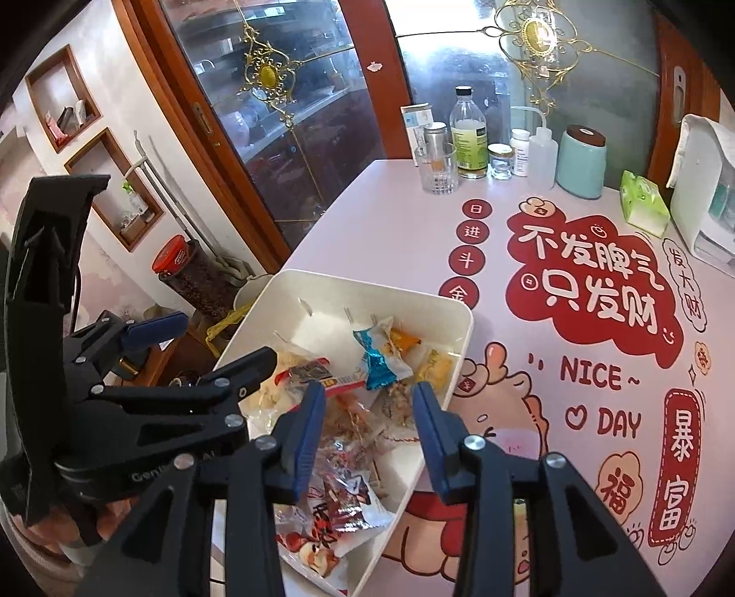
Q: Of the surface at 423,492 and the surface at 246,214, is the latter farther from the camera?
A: Yes
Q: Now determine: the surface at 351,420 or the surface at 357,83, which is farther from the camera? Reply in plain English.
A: Depth comparison of the surface at 351,420 and the surface at 357,83: the farther is the surface at 357,83.
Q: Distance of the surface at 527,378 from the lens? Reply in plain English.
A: The distance between the lens and the surface at 527,378 is 27.0 cm.
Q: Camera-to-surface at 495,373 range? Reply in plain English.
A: Seen from the camera, the surface at 495,373 lies at a depth of 28.4 cm.
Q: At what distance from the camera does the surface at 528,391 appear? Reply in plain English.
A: The surface at 528,391 lies at roughly 26.2 cm from the camera.
